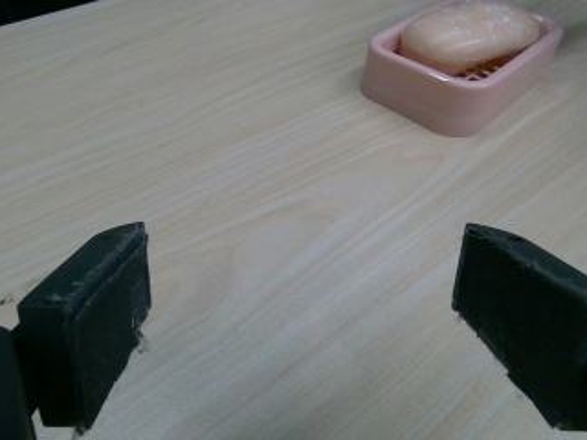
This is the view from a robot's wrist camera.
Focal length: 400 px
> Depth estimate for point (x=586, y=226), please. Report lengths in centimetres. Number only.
21.0
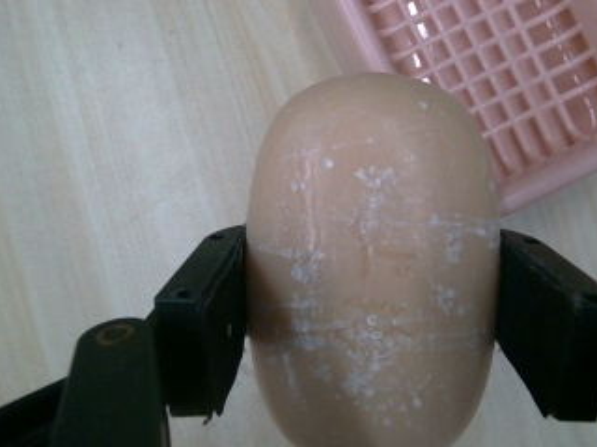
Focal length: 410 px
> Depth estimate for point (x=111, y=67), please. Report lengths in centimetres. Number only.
17.0
